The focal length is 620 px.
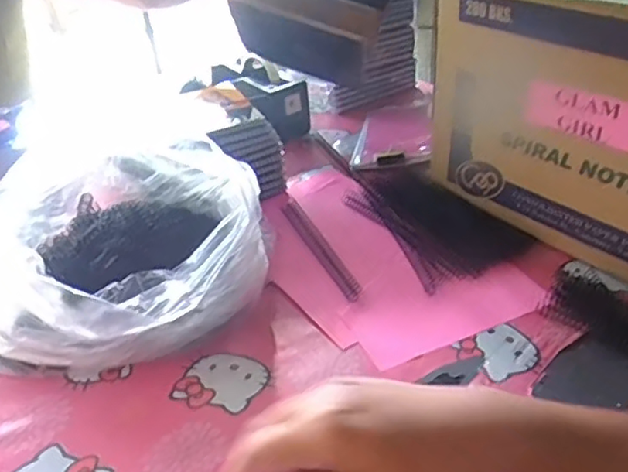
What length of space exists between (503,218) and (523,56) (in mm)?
195

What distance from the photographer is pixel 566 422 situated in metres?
0.309

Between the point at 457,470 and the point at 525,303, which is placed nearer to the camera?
the point at 457,470

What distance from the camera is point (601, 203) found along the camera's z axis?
65.3 centimetres

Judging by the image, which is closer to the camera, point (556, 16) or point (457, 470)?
point (457, 470)

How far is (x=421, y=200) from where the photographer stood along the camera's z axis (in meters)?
0.849

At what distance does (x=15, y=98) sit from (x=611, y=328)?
121.3 centimetres

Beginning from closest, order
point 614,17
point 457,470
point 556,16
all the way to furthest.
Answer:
point 457,470 → point 614,17 → point 556,16

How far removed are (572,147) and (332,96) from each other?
56.2 cm

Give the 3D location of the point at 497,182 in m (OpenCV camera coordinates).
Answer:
(0.230, -0.067, 0.765)

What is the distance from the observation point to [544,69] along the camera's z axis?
0.662m

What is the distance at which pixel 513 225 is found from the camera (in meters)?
0.755

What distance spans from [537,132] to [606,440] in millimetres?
452

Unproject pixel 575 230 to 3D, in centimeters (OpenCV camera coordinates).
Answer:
(29.3, -0.6, 67.9)

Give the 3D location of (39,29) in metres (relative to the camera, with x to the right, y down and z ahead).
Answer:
(-0.728, -0.551, 1.716)

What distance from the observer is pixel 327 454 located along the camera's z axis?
0.903 feet

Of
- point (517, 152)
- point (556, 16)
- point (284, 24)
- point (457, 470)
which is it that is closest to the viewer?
point (457, 470)

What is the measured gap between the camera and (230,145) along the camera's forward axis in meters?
0.822

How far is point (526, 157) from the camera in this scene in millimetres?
713

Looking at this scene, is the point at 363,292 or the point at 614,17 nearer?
the point at 614,17

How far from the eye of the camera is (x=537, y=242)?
729 millimetres

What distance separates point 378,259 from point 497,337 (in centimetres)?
18.5

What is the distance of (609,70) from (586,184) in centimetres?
12.1
